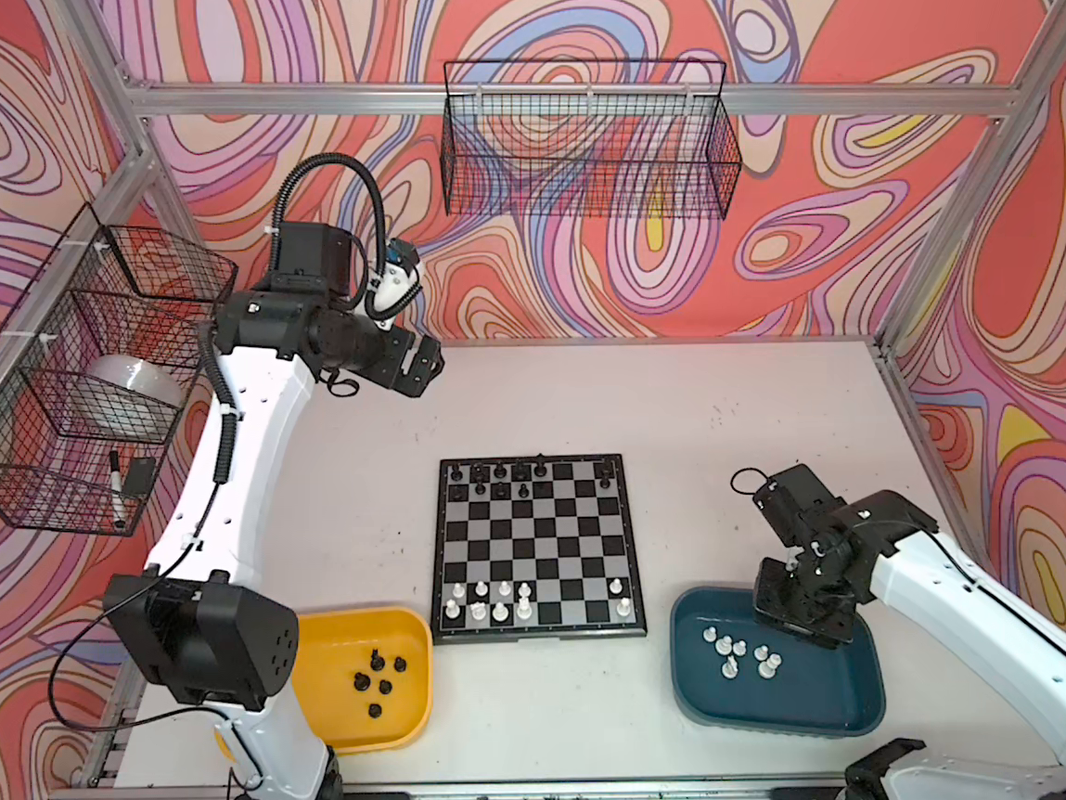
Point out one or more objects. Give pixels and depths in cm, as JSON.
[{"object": "black white chess board", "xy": [528, 548], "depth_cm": 95.6}, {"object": "yellow plastic tray", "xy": [363, 682], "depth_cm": 84.2}]
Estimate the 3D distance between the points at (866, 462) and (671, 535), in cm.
35.5
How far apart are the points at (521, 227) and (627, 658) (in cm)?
67.5
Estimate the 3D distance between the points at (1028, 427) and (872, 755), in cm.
50.8
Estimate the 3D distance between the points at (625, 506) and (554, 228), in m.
0.464
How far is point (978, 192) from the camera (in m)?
1.028
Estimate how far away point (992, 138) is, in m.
0.966
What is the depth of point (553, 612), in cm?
89.7
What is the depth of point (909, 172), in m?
1.031
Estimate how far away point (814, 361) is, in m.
1.282
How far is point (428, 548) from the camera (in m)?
0.967
